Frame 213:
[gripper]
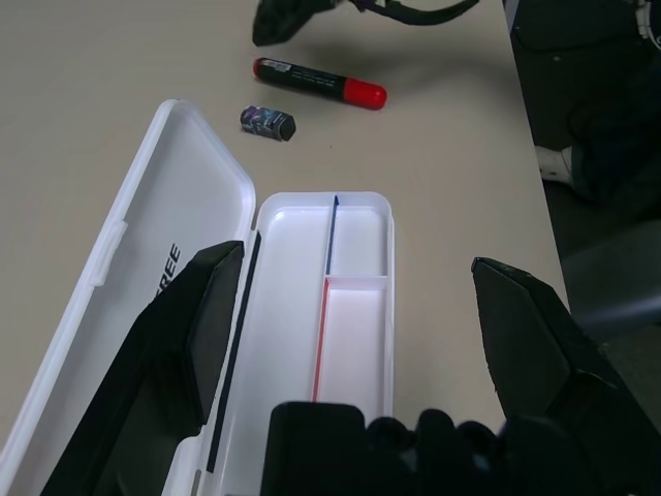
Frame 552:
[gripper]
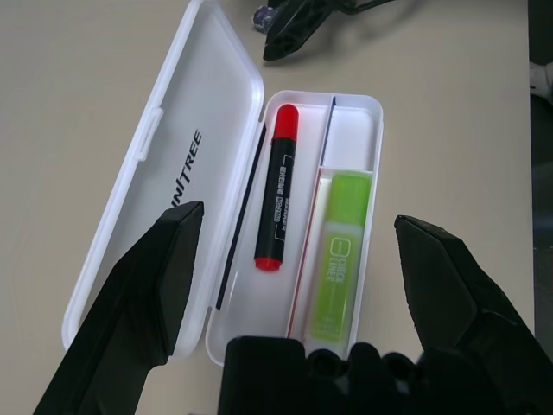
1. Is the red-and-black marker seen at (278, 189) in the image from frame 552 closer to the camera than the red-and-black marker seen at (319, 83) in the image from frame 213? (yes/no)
yes
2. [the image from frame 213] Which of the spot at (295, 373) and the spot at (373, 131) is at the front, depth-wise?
spot at (295, 373)
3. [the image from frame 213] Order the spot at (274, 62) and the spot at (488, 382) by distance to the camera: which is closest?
spot at (488, 382)
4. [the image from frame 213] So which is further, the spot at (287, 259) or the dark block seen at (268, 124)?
dark block seen at (268, 124)
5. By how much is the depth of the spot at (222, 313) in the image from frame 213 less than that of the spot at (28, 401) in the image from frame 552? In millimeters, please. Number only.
114
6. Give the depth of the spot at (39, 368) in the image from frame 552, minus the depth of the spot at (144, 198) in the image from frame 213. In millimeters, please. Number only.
41
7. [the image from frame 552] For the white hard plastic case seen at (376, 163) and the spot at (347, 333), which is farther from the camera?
white hard plastic case seen at (376, 163)
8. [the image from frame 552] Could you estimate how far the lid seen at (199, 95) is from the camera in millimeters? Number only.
204
